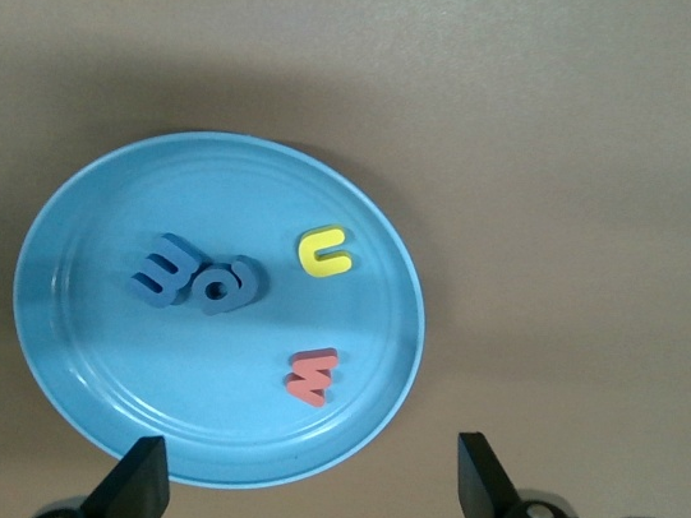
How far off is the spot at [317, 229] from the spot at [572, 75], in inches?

Estimated: 5 in.

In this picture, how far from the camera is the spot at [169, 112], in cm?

Close to 23 cm.

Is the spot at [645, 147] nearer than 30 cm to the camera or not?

yes

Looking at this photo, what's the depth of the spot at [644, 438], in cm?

31 cm or so.

